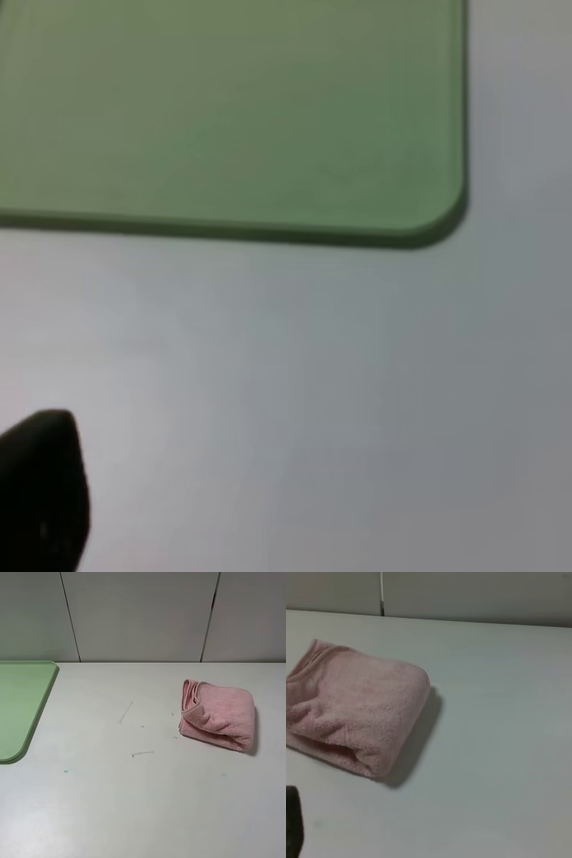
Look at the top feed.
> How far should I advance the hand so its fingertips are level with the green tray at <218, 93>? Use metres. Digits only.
0.292
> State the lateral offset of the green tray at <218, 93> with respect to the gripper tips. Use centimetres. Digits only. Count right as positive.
-8.1
